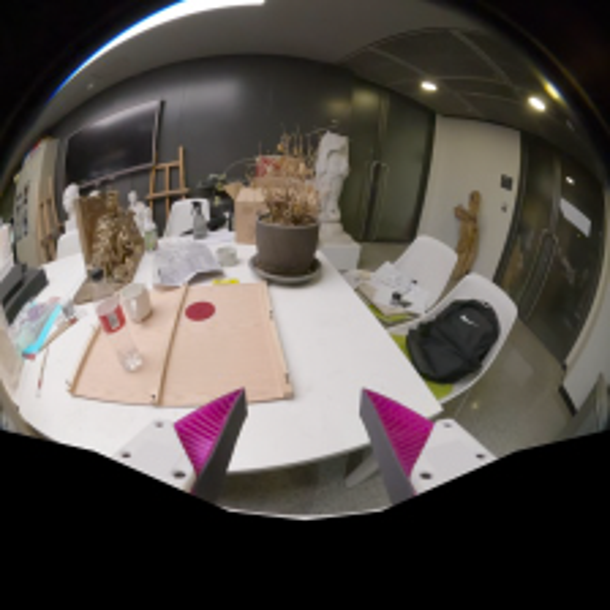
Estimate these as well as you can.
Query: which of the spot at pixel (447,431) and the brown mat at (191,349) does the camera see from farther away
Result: The brown mat at (191,349)
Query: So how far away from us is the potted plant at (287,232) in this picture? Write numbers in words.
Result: Twenty-eight inches
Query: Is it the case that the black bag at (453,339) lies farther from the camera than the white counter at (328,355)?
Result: Yes
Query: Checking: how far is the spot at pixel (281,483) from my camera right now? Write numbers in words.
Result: Thirty-seven inches
